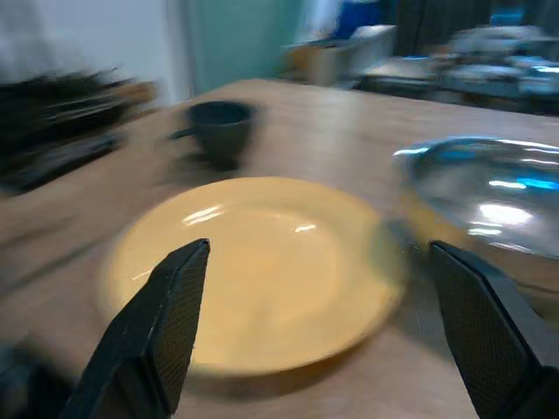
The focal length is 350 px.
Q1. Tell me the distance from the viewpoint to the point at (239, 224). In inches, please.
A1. 12.0in

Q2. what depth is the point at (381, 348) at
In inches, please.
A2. 8.5in

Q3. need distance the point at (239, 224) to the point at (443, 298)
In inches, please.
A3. 8.7in

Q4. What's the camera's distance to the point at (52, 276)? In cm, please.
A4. 26.4cm

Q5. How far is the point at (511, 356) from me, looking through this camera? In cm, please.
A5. 6.7cm

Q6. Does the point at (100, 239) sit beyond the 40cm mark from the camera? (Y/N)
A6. N

